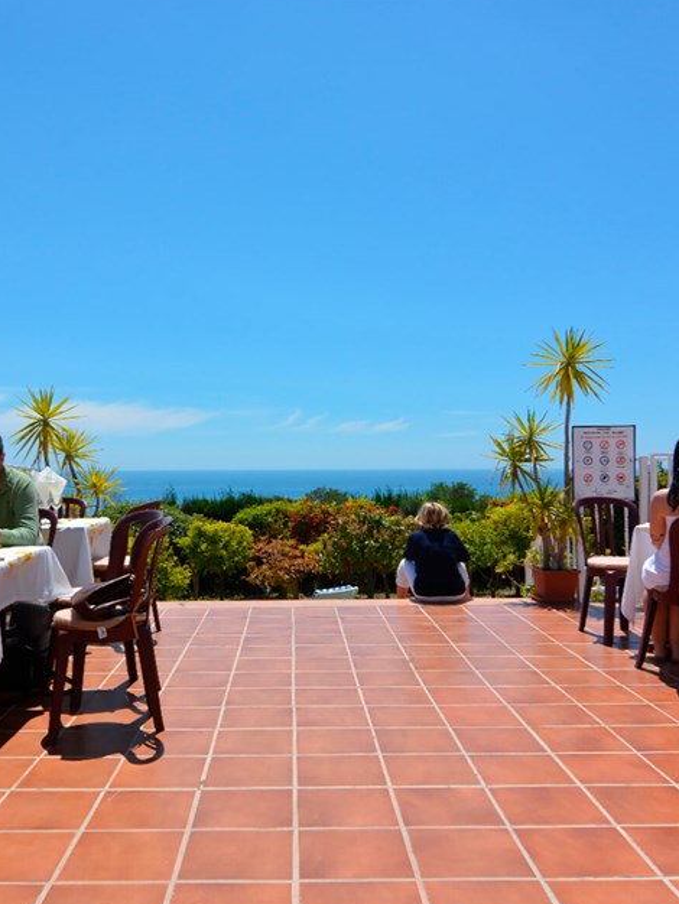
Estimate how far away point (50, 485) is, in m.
5.16
